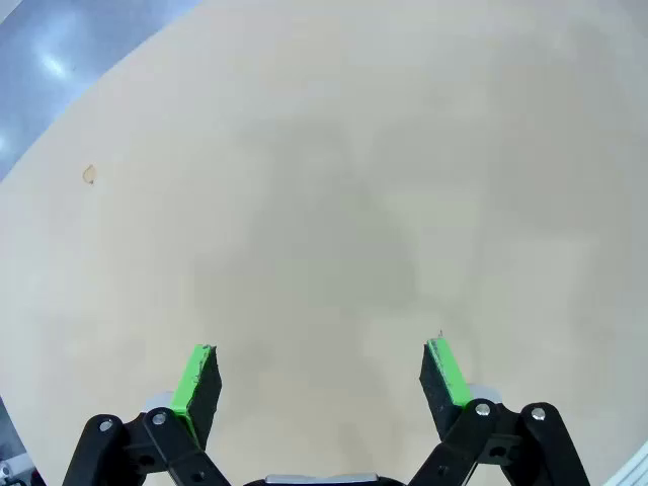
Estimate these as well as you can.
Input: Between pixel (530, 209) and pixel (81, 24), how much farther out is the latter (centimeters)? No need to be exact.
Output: 101cm
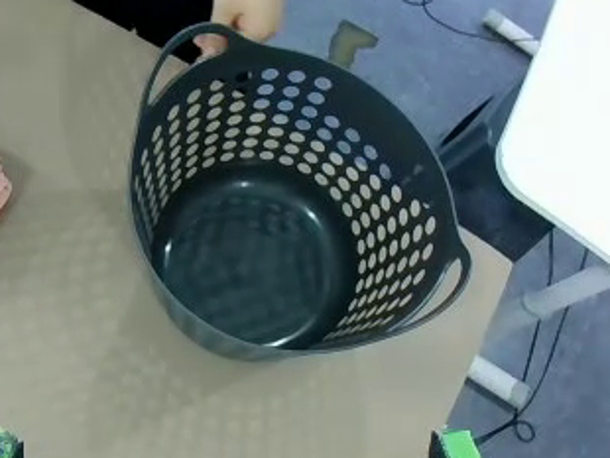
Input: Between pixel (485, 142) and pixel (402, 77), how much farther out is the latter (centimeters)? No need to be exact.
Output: 56cm
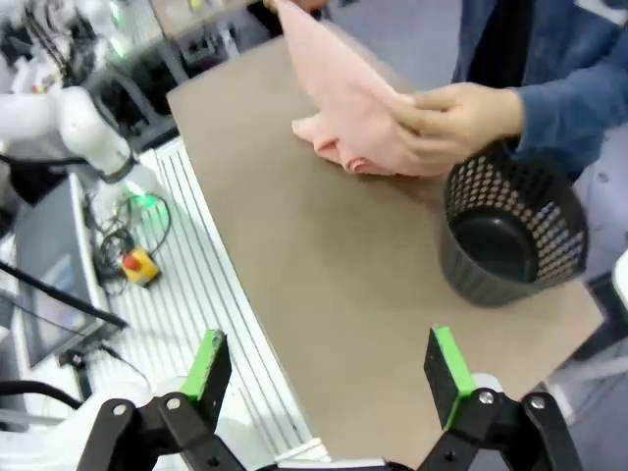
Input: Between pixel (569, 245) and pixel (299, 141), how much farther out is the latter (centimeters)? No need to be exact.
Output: 35cm
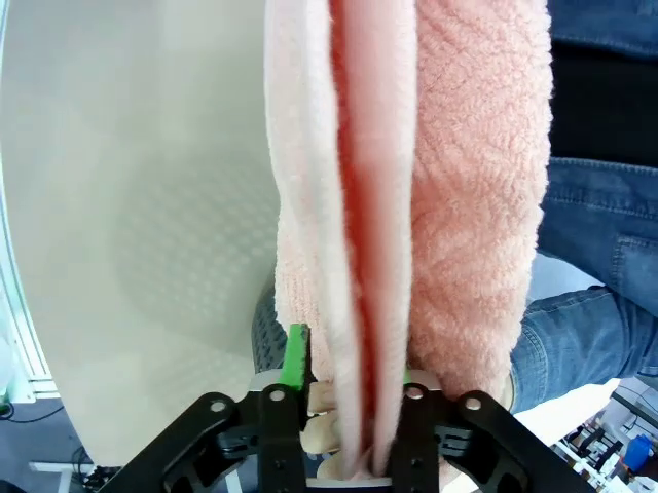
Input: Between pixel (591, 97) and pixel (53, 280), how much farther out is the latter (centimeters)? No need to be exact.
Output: 13cm
